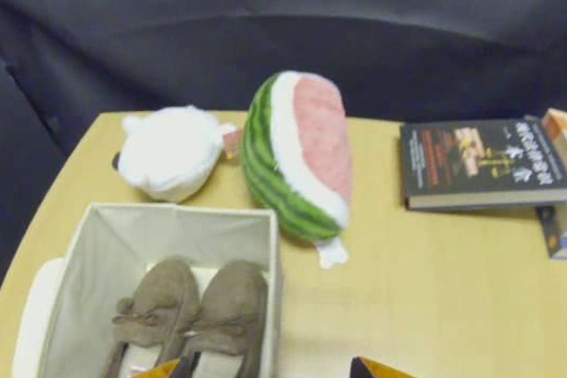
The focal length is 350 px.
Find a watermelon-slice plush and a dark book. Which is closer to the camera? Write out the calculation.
Watermelon-slice plush: at (296, 147), depth ≈ 39.8 cm
Dark book: at (481, 163), depth ≈ 45.4 cm
Comparison: 39.8 < 45.4
Closer: watermelon-slice plush
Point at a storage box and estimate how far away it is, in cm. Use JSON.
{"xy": [129, 235], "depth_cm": 35.1}
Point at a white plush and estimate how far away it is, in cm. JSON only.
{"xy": [172, 147], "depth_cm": 45.9}
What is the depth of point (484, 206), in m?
0.445
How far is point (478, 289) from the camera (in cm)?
40.7
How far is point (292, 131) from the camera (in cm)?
40.7
